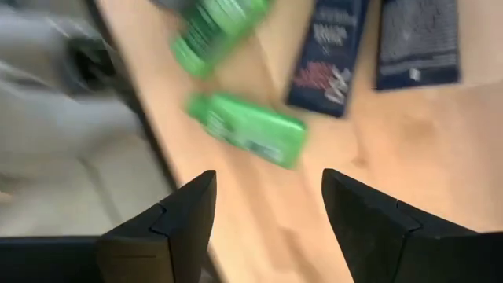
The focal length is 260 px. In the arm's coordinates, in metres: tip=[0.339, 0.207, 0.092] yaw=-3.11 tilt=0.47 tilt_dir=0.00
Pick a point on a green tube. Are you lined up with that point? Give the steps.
Green tube: at (248, 129)
Going straight down, the gripper lands at: (324, 126)
Offset right in the picture: about -0.049 m
Offset up in the picture: about -0.001 m
Picture right, in the arm's axes = (cos(yaw), sin(yaw)) = (cos(-3.11), sin(-3.11)) = (-1.000, -0.032)
Picture up, in the arm's axes = (-sin(yaw), cos(yaw)) = (0.032, -1.000)
Move = offset right * picture right + offset up * picture up = -0.049 * (-1.000, -0.032) + (-0.001) * (0.032, -1.000) = (0.049, 0.003) m
New position = tip + move = (0.339, 0.207) + (0.049, 0.003) = (0.388, 0.210) m
Length of the move = sqrt(0.049^2 + 0.003^2) = 0.049 m
Lined up (within 0.02 m)? 0.049 >= 0.02, so no
